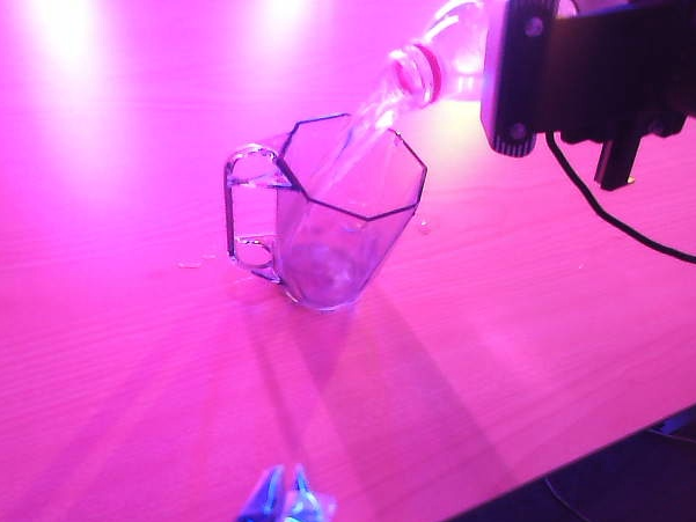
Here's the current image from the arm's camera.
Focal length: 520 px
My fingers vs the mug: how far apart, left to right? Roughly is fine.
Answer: Right by 0.01 m.
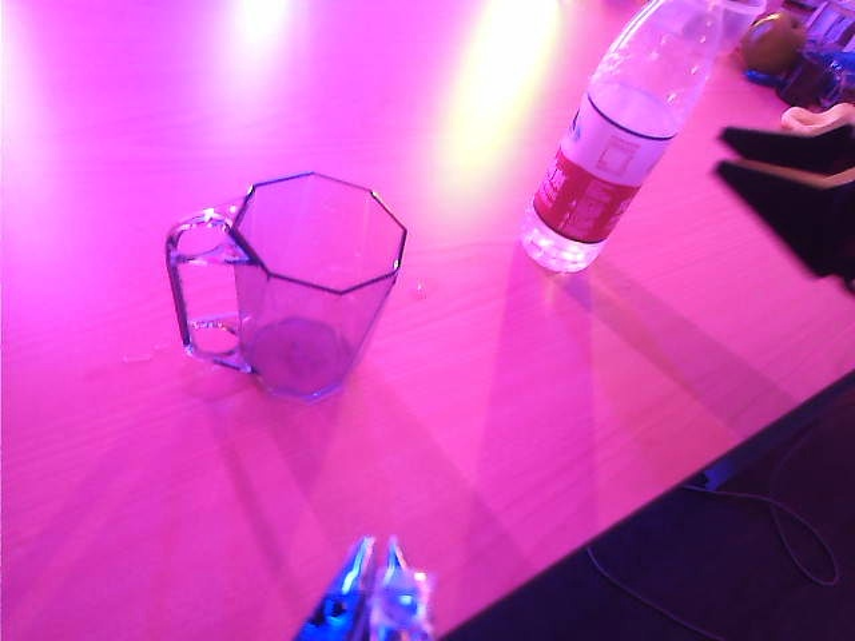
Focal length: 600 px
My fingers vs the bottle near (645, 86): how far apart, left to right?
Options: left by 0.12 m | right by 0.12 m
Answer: right by 0.12 m
